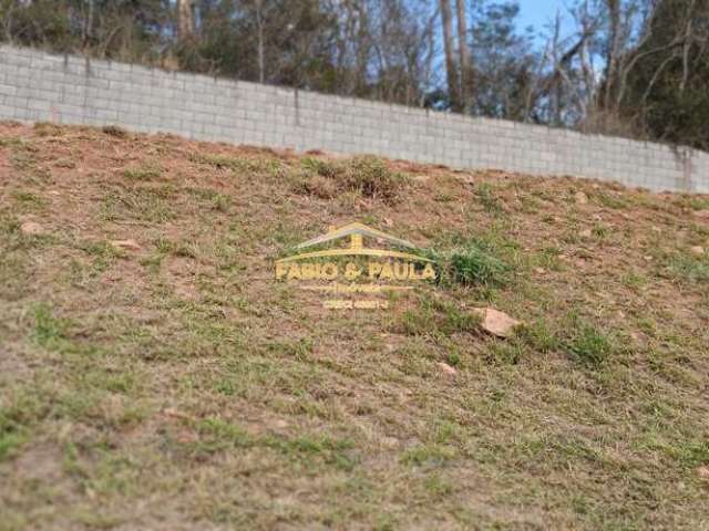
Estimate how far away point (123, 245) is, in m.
4.59
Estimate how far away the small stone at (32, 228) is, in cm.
450.0
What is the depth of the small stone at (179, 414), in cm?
310.5
